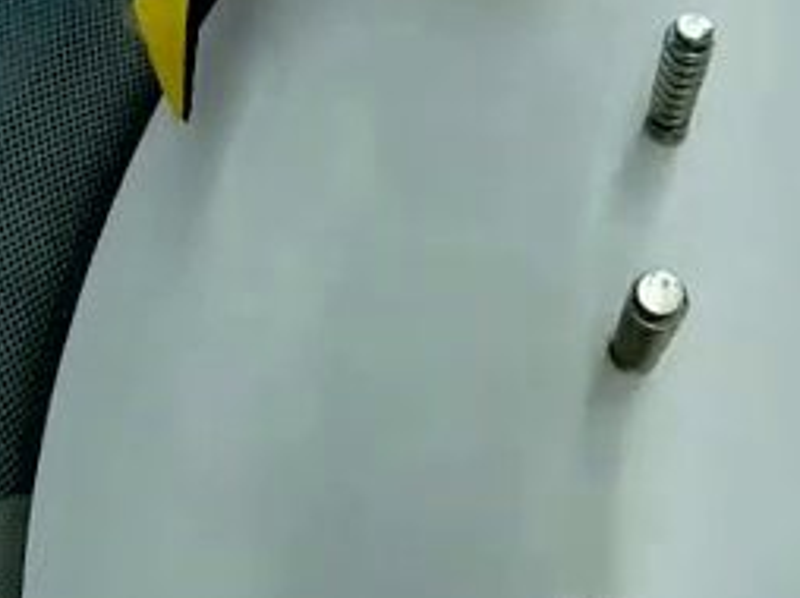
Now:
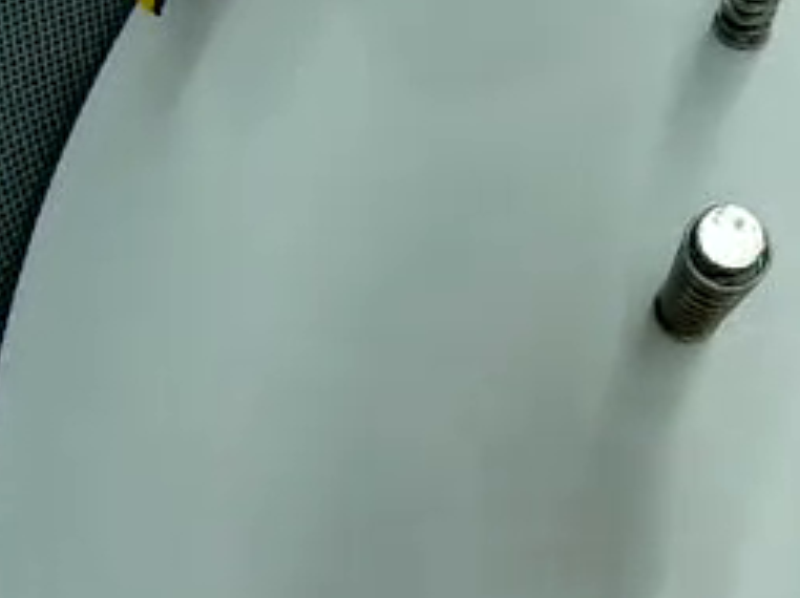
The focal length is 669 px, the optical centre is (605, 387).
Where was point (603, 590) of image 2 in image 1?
[577, 571]
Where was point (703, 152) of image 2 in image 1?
[641, 223]
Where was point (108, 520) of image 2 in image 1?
[157, 539]
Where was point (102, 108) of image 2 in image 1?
[135, 187]
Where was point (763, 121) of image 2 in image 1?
[688, 197]
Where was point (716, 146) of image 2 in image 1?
[651, 220]
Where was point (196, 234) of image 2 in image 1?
[232, 298]
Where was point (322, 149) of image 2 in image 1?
[337, 229]
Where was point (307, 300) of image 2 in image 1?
[331, 352]
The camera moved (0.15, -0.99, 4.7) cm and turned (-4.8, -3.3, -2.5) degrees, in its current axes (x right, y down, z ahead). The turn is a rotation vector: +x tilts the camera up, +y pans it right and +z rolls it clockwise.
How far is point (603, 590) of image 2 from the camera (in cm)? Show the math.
Same point in image 1: (577, 571)
Lens distortion: small
Corrected for the turn = (577, 571) rotated by (4.8, 3.3, 2.5) degrees = (609, 511)
Parallax in y = 511 - 590 = -79 px
Pixels from centre = 511 - 387 = 124 px
Depth = (focal length * move down - pixels from centre * move ahead) / parallax = (669 * (-0.99) - 124 * 4.7) / (-79) = (-662.31 - 582.8) / (-79) = -1245.11 / (-79) = 15.8 cm
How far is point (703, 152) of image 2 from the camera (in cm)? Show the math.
Same point in image 1: (641, 223)
Lens distortion: too large to triangulate
Depth ≈ 17.0 cm
